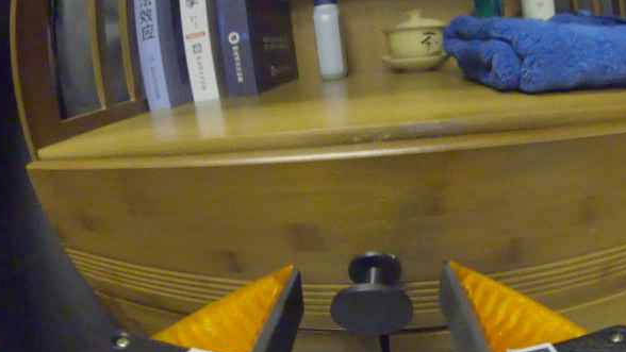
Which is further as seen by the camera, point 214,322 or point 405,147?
point 405,147

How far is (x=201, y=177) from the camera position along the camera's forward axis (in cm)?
17.6

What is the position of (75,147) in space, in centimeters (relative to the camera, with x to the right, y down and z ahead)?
(-19.2, -1.9, 23.0)

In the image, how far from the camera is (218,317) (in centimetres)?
11.0

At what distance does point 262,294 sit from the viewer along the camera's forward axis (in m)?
0.131

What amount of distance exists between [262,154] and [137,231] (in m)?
0.111

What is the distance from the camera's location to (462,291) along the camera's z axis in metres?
0.114

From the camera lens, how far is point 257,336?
0.098 metres

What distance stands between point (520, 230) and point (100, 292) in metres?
0.335

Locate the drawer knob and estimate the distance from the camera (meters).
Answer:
[373,295], 0.149 meters

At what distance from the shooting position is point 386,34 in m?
0.375

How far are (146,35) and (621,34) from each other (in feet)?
1.493

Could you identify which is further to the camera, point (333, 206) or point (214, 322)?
point (333, 206)

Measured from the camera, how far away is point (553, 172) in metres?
0.140

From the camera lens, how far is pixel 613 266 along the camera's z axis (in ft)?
0.511

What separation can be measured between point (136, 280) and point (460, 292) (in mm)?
225

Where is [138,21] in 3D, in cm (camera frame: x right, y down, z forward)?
(-21.3, -19.4, 33.3)

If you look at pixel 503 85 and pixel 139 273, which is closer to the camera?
pixel 503 85

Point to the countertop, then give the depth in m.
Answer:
[365, 116], 0.182 m
